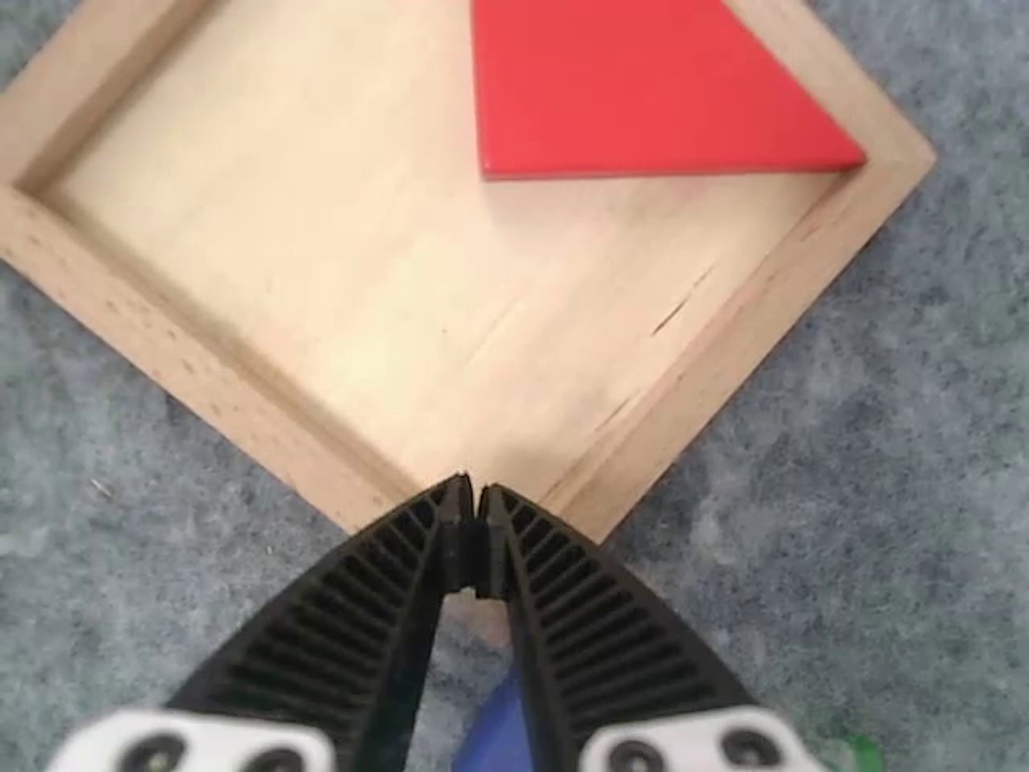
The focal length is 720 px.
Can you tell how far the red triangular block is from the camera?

Around 12.3 cm.

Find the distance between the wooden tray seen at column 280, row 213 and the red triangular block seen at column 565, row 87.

5.4 cm

